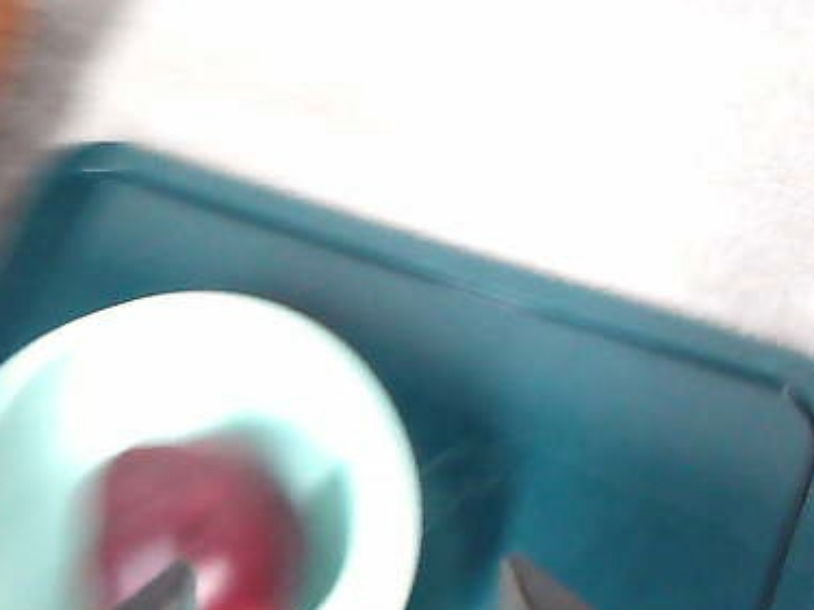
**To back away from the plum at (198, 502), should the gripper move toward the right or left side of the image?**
right

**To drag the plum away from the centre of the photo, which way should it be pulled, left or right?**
left

